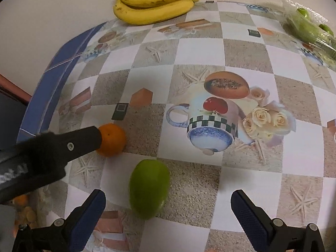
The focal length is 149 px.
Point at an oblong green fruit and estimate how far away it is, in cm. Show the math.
Location: (149, 188)
Opposite edges: (128, 185), (168, 193)
Size in pixels = √((168 - 128)² + (193 - 185)²) = 41 px
Actual size ≈ 3.5 cm
Depth = focal length × actual size / size in pixels = 149 × 3.5 / 41 = 12.7 cm
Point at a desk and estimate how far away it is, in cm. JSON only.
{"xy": [252, 175], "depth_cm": 12.4}
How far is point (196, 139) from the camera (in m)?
0.148
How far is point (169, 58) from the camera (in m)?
0.182
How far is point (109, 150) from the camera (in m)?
0.148
